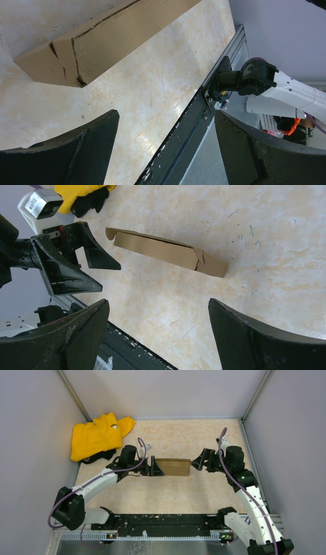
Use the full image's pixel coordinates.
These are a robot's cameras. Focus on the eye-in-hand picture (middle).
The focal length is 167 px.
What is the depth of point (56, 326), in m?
0.085
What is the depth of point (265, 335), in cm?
7.0
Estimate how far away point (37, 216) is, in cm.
26.0
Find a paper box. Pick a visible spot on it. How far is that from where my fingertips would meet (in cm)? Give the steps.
Where the fingertips would meet: at (158, 301), depth ~ 14.9 cm
Paper box: at (165, 252), depth ~ 26.7 cm
Forward = object depth - fingertip depth = 26.7 - 14.9 = 11.8 cm
Right of the fingertips ~ 0.8 cm
Down from the fingertips ~ -6.2 cm
Total distance = sqrt(forward**2 + right**2 + down**2) = sqrt(11.8**2 + 0.8**2 + (-6.2)**2) = 13.4 cm
